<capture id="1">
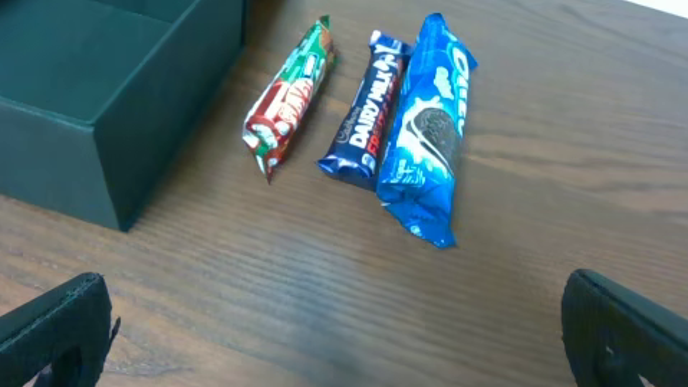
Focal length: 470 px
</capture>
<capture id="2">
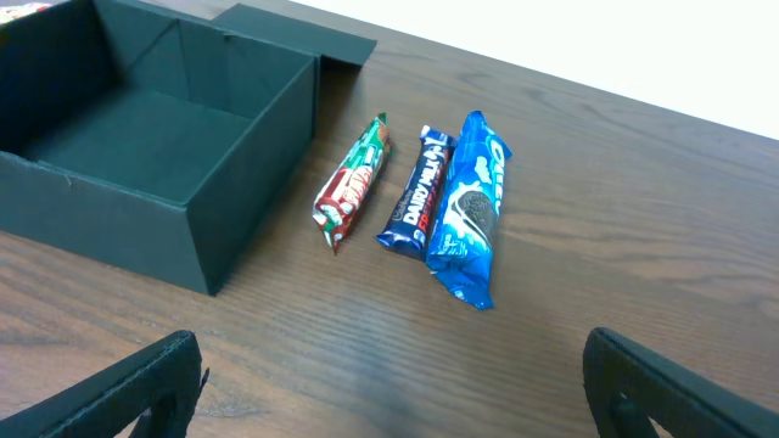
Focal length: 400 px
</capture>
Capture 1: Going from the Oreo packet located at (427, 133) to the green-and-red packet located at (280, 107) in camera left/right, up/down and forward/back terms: 8.6 centimetres left, 1.6 centimetres up and 1.7 centimetres forward.
